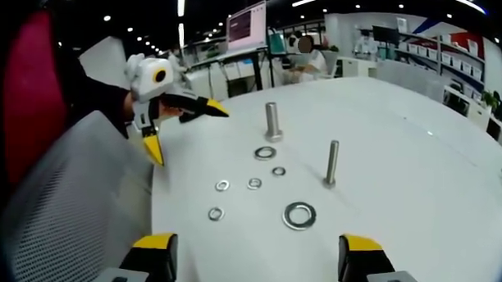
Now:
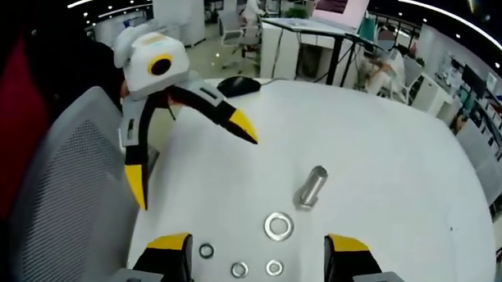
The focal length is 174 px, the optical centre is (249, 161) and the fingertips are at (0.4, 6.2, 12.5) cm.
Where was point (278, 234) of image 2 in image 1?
[266, 157]
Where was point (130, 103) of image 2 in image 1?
[138, 105]
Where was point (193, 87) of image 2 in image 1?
[178, 91]
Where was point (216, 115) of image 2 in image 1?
[197, 106]
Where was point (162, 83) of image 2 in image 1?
[159, 89]
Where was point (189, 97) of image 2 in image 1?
[176, 99]
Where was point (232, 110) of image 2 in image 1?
[206, 100]
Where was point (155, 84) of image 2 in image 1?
[155, 90]
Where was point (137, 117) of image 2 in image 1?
[146, 112]
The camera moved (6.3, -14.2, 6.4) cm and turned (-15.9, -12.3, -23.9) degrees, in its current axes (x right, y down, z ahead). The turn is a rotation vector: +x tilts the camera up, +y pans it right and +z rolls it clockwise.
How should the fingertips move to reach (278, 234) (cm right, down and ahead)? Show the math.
Same point in image 1: (266, 157)
Lens distortion: small
With the camera's turn undone = (266, 157) rotated by (15.9, 12.3, 23.9) degrees = (317, 123)
Shift in y = 123 − 234 = -111 px
Pixels from centre = 123 − 161 = -38 px
Depth = (focal length × move down − pixels from centre × move ahead) / shift = (174 × (-14.2) − (-38) × 6.4) / (-111) = (-2470.8 − (-243.2)) / (-111) = -2227.6 / (-111) = 20.1 cm
Right of the camera ≈ 3.5 cm
Down from the camera ≈ 9.1 cm
Offset = (right, down, depth) − fingertips = (3.5, 9.1, 20.1) − (0.4, 6.2, 12.5) = (3.1, 2.9, 7.6) cm
Between the fingers? no
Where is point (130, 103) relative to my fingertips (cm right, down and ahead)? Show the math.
Same point in image 1: (138, 105)
Lens distortion: too large to triangulate
Depth by eye ≈ 15.3 cm
Right of the camera ≈ -13.4 cm
Down from the camera ≈ -6.5 cm
Offset = (right, down, depth) − fingertips = (-13.4, -6.5, 15.3) − (0.4, 6.2, 12.5) = (-13.8, -12.7, 2.8) cm
Between the fingers? no
